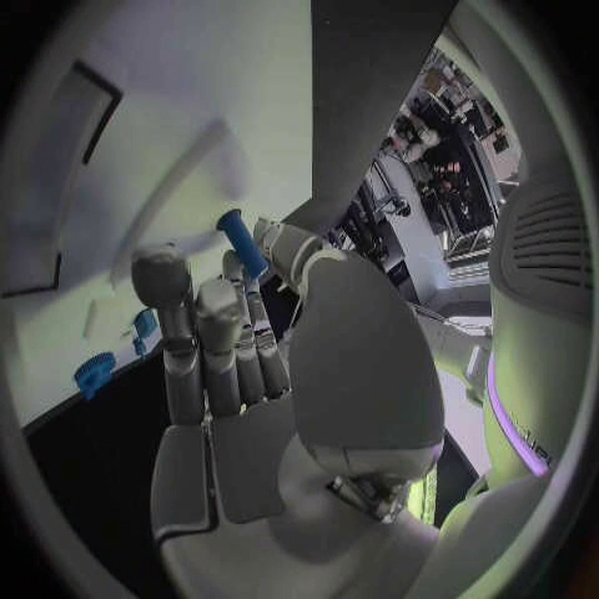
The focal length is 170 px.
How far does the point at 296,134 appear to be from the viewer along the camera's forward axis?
0.318 ft

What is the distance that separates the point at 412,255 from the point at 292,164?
3.351m

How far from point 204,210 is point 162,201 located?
0.034 m

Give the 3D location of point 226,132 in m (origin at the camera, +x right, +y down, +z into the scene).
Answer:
(-0.035, -0.067, 0.065)

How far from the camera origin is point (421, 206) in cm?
233.8

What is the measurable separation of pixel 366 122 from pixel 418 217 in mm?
3274

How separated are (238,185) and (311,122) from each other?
0.063m

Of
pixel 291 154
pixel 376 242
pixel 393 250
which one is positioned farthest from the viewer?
pixel 393 250

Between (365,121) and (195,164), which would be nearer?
(195,164)

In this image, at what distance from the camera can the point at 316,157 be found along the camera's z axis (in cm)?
13.9

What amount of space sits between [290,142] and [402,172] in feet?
10.746

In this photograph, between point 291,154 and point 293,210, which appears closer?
point 291,154

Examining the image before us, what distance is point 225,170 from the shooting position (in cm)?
8.5

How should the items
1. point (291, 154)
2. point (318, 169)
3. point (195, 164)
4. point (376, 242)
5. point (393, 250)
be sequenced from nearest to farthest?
point (195, 164), point (291, 154), point (318, 169), point (376, 242), point (393, 250)

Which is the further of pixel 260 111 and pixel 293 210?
pixel 293 210

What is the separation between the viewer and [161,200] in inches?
2.50

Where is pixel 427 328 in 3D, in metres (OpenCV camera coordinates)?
(0.351, 0.065, 0.367)

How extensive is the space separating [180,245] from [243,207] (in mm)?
59

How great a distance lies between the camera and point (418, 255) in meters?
2.603

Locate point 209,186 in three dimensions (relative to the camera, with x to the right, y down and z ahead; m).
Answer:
(-0.052, -0.054, 0.085)

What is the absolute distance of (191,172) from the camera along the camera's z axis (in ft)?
0.222

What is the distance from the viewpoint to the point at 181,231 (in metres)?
0.093

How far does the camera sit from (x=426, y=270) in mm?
2642
